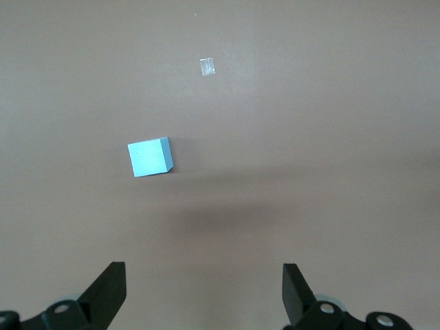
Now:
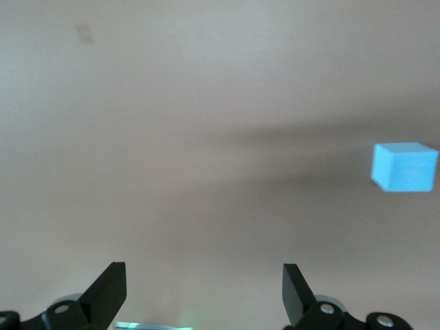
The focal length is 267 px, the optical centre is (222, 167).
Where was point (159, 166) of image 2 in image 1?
[259, 184]
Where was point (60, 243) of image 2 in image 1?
[136, 268]
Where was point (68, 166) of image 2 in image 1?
[164, 185]
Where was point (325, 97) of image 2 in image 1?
[407, 125]
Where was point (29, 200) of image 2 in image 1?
[110, 222]
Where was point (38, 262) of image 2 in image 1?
hidden
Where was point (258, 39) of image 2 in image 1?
[358, 77]
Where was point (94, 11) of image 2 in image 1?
[220, 46]
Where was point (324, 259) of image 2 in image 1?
[401, 267]
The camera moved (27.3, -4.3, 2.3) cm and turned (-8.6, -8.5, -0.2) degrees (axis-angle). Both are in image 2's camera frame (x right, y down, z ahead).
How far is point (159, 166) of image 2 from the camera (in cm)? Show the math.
In image 1: (259, 184)
Lens distortion: small
Without the rotation = (259, 184) rotated by (8.6, 8.5, 0.2) degrees = (301, 144)
Disparity in x = 301 - 159 = 142 px
Pixels from centre = 301 - 222 = 79 px
Depth = (focal length · move right - pixels from centre · move ahead) / disparity = (267 · 27.3 - 79 · 2.3) / 142 = (7289.1 - 181.7) / 142 = 7107.4 / 142 = 50.1 cm
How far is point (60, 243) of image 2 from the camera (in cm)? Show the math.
In image 1: (136, 268)
Lens distortion: small
Without the rotation = (136, 268) rotated by (8.6, 8.5, 0.2) degrees = (180, 221)
Disparity in x = 180 - 60 = 120 px
Pixels from centre = 180 - 222 = -42 px
Depth = (focal length · move right - pixels from centre · move ahead) / disparity = (267 · 27.3 - (-42) · 2.3) / 120 = (7289.1 - (-96.6)) / 120 = 7385.7 / 120 = 61.5 cm
